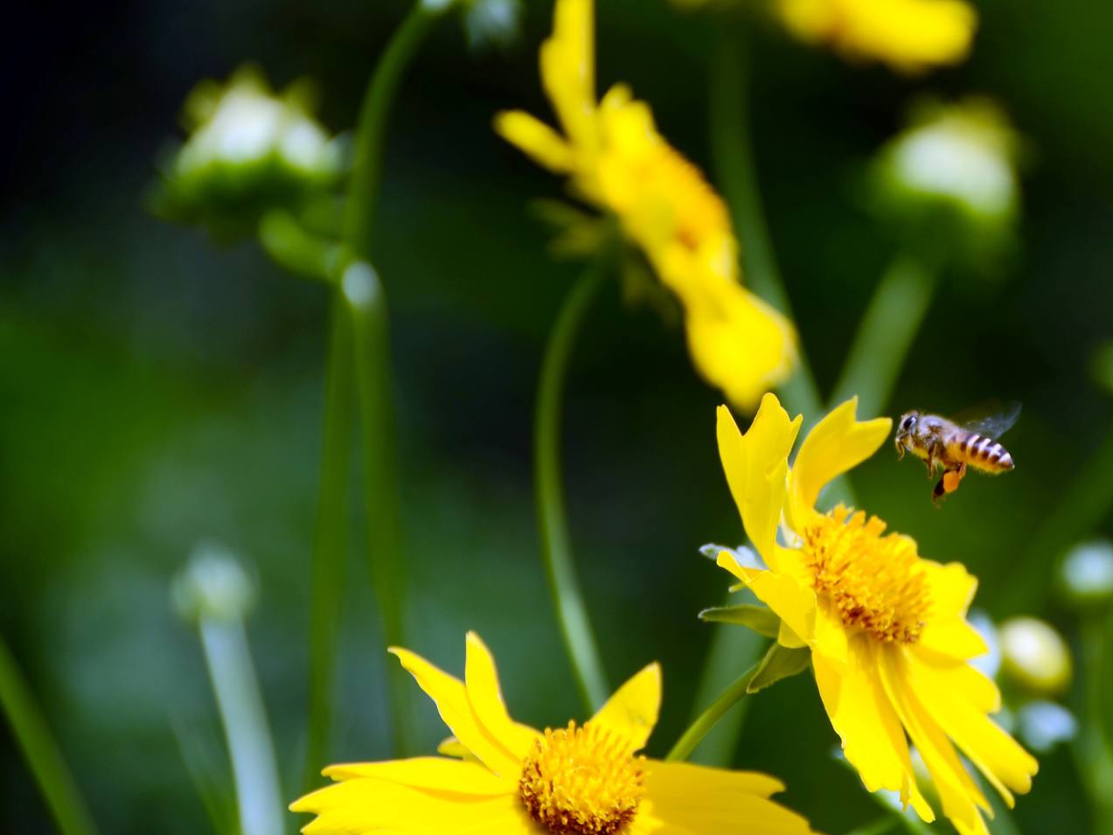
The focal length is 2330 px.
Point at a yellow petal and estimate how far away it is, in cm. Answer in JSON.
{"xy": [939, 760], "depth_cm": 20.8}
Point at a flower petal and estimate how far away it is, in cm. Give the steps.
Location: (757, 469)
Opposite edges: (764, 395), (766, 563)
Apparent size = √((766 − 764)² + (563 − 395)²) = 168 px
Physical size ≈ 1.4 cm
Depth = focal length × physical size ÷ apparent size = 2330 × 1.4 ÷ 168 = 19.4 cm
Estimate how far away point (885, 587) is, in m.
0.215
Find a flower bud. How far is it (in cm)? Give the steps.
Location: (247, 155)
Opposite edges: (158, 200), (316, 121)
Apparent size = √((316 − 158)² + (200 − 121)²) = 177 px
Physical size ≈ 1.9 cm
Depth = focal length × physical size ÷ apparent size = 2330 × 1.9 ÷ 177 = 25.0 cm
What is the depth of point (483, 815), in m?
0.198
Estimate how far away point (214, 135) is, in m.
0.244
